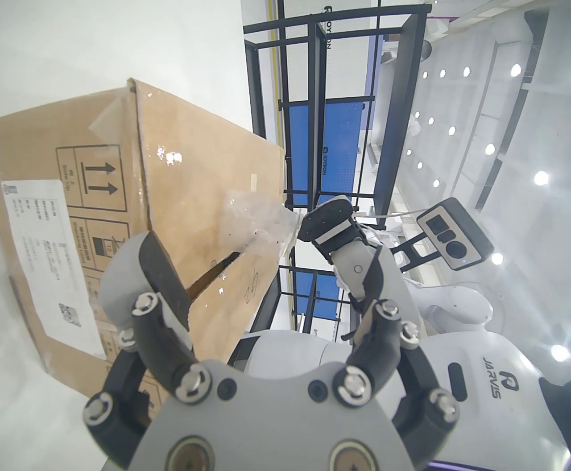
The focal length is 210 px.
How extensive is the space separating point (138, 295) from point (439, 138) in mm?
6657

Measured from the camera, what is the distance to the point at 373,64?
7.315 feet

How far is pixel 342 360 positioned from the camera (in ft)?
1.61

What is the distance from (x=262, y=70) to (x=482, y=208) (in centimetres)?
486.4

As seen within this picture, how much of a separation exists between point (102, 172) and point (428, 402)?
164 millimetres

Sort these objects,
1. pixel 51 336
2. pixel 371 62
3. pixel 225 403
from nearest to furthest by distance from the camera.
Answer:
pixel 225 403 → pixel 51 336 → pixel 371 62

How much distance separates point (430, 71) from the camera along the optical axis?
4.75 meters

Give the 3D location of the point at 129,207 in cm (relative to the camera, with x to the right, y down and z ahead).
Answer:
(-7.3, -1.6, 10.6)

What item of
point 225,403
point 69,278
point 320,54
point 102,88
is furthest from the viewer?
point 320,54

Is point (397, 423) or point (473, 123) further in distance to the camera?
point (473, 123)

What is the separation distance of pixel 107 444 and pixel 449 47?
6970 millimetres

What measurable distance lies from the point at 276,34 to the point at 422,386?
316.0 centimetres

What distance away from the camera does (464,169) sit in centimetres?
431.7

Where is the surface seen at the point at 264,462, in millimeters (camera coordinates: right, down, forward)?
(-2, 50, 44)

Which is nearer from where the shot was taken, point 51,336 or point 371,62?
point 51,336

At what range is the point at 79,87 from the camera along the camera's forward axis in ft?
0.63

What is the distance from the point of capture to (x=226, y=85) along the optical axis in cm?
46.8

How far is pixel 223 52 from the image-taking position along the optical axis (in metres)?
0.44

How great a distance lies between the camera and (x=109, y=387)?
68 mm

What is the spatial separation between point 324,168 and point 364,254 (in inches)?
118.13

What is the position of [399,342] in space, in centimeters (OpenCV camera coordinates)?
(4.2, 3.4, 7.0)

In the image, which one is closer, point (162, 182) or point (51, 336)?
point (162, 182)

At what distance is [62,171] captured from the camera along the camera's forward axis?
111 mm
